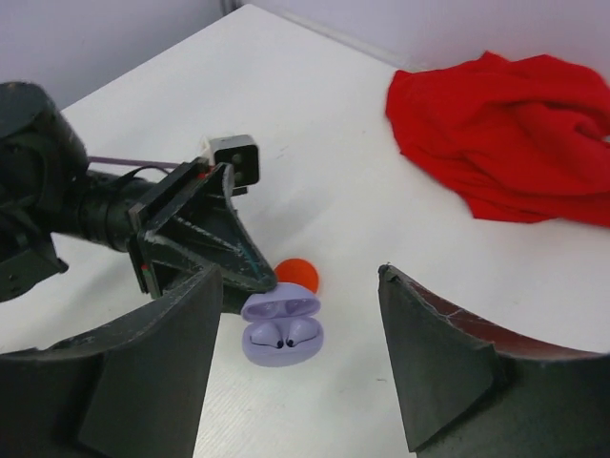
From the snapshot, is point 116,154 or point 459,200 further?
point 116,154

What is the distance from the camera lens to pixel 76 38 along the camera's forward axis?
0.576 meters

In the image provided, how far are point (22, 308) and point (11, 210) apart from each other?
8.35 inches

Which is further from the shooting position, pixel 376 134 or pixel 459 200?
pixel 376 134

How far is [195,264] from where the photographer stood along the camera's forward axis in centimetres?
21.8

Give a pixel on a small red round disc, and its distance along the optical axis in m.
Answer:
(298, 274), 0.373 m

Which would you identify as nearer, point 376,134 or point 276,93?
point 376,134

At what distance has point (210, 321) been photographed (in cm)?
13.1

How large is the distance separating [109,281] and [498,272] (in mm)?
414

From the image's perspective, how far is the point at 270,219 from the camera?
1.427 ft

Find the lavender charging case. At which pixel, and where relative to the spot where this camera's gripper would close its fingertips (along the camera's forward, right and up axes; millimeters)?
(282, 329), offset (65, -11, -40)

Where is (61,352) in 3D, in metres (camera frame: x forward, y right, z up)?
(0.063, -0.042, -0.021)

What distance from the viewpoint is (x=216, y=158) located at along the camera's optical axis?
0.312 m

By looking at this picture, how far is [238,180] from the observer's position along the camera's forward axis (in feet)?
1.106

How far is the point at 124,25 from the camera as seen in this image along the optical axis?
616mm

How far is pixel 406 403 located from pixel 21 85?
271 millimetres

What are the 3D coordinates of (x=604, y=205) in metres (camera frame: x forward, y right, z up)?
(0.380, 0.309, 0.025)

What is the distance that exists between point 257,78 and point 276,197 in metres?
0.238

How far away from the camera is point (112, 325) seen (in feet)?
0.284
